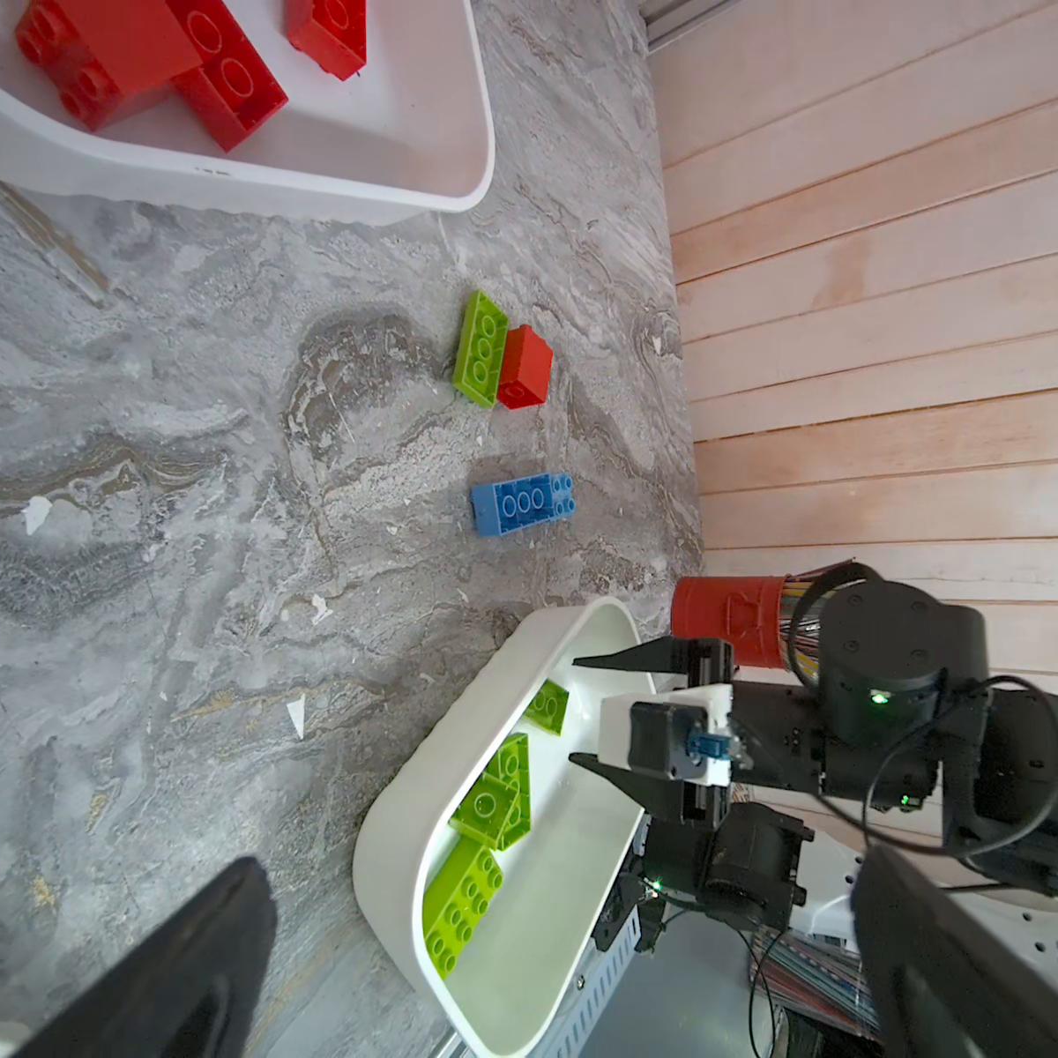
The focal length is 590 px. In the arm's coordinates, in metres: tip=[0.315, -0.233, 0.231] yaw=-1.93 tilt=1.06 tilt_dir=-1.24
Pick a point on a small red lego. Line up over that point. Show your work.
Small red lego: pixel (310, 34)
Where the gripper would land: (75, 742)
Gap right in the image: about 0.060 m
Gap up in the image: about 0.302 m
Image right, in the arm's axes = (cos(yaw), sin(yaw)) = (cos(-1.93), sin(-1.93)) = (-0.352, -0.936)
Image up, in the arm's axes = (-sin(yaw), cos(yaw)) = (0.936, -0.352)
Move = gap right * image right + gap up * image up = 0.060 * (-0.352, -0.936) + 0.302 * (0.936, -0.352) = (0.262, -0.162) m
Target = tip + move = (0.315, -0.233) + (0.262, -0.162) = (0.577, -0.395) m
Length of the move = sqrt(0.262^2 + (-0.162)^2) = 0.308 m
Lined up before the move (within 0.02 m)? 0.308 >= 0.02, so no
